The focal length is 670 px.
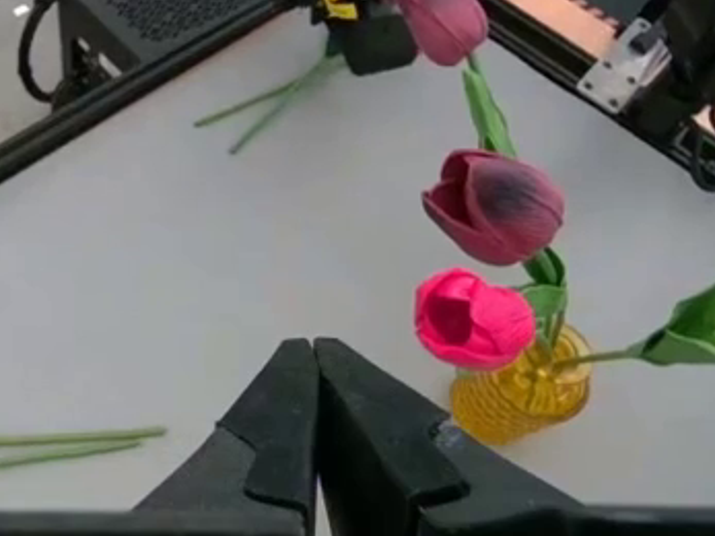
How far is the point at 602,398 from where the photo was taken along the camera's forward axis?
1.832ft

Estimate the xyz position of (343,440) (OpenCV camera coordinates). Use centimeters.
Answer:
(-0.2, 2.1, 8.3)

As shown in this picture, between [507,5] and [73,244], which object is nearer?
[73,244]

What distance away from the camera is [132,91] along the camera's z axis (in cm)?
56.6

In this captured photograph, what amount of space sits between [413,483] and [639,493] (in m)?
0.52

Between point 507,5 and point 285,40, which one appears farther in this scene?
point 507,5

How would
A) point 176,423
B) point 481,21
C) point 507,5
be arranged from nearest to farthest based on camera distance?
1. point 481,21
2. point 176,423
3. point 507,5

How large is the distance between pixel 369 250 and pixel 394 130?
0.15 meters

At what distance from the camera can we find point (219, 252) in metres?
0.52

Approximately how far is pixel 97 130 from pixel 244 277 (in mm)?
184

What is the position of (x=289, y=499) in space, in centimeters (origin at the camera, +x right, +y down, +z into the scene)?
(-0.6, 2.1, 6.0)

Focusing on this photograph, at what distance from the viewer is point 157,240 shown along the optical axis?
50.5cm

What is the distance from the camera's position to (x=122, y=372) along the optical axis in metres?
0.44

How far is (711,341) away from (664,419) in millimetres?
301

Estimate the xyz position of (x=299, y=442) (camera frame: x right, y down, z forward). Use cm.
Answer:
(-0.6, 1.9, 7.1)

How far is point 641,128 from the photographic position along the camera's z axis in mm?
744

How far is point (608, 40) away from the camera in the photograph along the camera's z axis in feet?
2.75

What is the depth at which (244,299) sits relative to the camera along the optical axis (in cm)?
50.2

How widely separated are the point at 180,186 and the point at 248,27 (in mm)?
219

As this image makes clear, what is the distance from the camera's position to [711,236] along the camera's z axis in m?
0.70

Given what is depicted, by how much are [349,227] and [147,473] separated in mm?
261

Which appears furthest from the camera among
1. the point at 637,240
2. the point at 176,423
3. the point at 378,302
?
the point at 637,240
